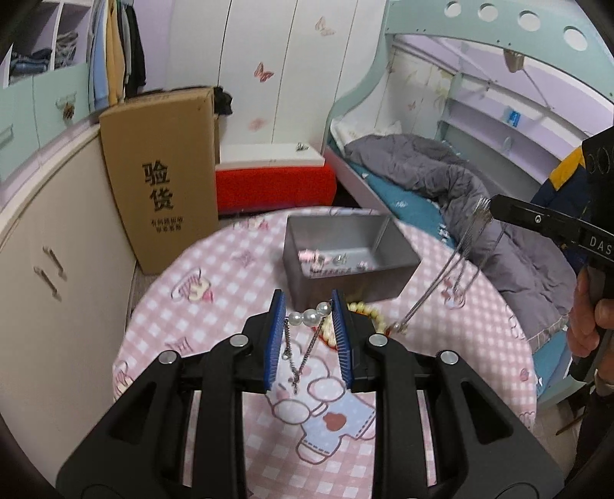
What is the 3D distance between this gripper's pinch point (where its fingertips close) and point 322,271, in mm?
174

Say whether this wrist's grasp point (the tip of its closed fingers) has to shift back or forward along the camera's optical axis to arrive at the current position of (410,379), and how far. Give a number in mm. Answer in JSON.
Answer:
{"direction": "back", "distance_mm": 73}

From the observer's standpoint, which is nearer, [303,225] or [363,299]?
[363,299]

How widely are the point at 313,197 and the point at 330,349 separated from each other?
1.342m

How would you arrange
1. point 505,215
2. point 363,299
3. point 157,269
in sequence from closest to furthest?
point 505,215
point 363,299
point 157,269

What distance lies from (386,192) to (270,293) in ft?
3.327

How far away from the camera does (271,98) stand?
4.322ft

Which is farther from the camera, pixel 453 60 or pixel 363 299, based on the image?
pixel 453 60

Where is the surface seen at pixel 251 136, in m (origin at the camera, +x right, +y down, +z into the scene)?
(-0.385, -0.673, 1.450)

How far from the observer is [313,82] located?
4.338 ft

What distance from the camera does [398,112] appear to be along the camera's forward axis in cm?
162.9

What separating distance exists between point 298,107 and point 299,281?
1495mm

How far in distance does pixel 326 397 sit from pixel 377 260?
0.206 m

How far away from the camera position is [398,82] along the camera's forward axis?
4.739 feet

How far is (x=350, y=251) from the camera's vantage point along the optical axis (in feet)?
1.118

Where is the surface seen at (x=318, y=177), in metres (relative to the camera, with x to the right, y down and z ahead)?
(0.059, -0.363, 1.419)

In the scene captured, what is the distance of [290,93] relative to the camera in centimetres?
132.9

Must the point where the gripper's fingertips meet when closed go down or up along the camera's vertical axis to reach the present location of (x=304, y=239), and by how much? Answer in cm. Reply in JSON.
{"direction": "up", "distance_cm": 3.1}

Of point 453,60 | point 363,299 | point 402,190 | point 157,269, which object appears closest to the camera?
point 363,299

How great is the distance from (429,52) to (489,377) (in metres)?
2.083

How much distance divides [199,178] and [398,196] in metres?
0.922

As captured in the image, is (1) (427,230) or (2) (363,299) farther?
(1) (427,230)

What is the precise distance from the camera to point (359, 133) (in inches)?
59.58

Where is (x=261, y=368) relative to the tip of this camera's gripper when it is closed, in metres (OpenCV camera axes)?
(-0.016, 0.009, -0.061)

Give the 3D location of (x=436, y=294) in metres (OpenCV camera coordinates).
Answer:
(0.185, 0.084, 0.301)

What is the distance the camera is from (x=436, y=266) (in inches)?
13.67

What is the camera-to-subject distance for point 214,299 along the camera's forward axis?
9.82 inches
